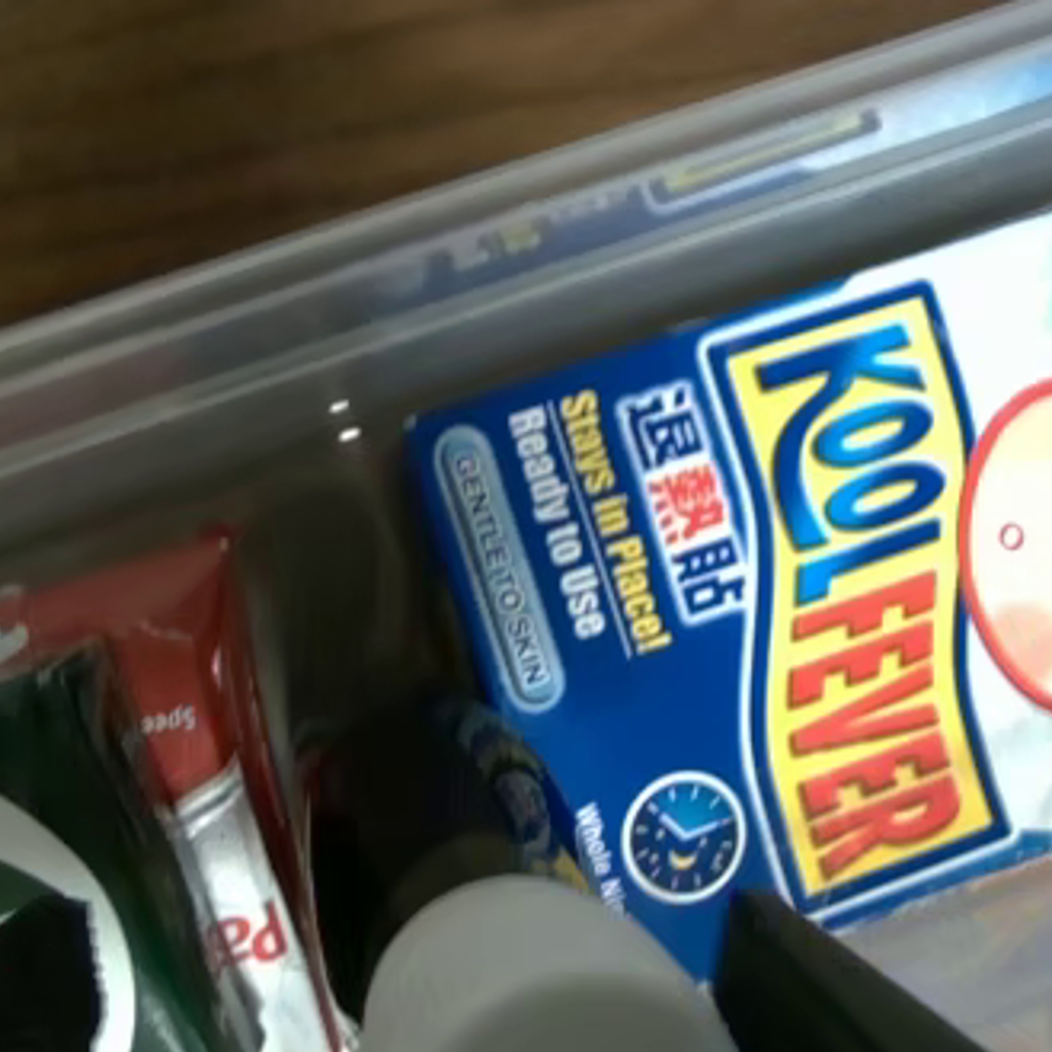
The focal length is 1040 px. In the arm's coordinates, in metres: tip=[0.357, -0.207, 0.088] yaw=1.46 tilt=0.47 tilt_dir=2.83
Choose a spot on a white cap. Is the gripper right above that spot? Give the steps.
White cap: pixel (545, 1034)
Going straight down, the gripper lands at: (369, 945)
Error right in the picture ≈ 0.010 m
Error up in the picture ≈ 0.003 m
Picture right, in the arm's axes = (cos(yaw), sin(yaw)) = (cos(1.46), sin(1.46)) = (0.111, 0.994)
Picture up, in the arm's axes = (-sin(yaw), cos(yaw)) = (-0.994, 0.111)
Move = error right × picture right + error up × picture up = 0.010 × (0.111, 0.994) + 0.003 × (-0.994, 0.111) = (-0.002, 0.010) m
Target = tip + move = (0.357, -0.207) + (-0.002, 0.010) = (0.355, -0.197) m
Distance to move = √((-0.002)² + 0.010²) = 0.010 m
Lined up (within 0.02 m)? 0.010 < 0.02, so yes
